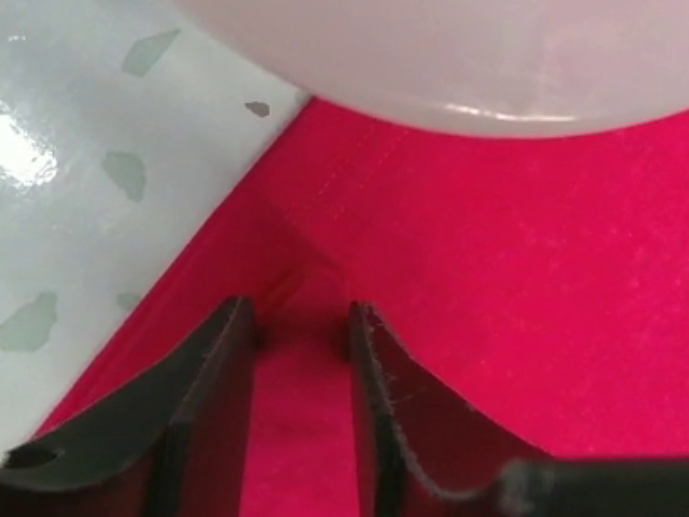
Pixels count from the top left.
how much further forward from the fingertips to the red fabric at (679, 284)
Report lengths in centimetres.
2.0 centimetres.
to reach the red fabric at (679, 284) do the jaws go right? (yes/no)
Yes.
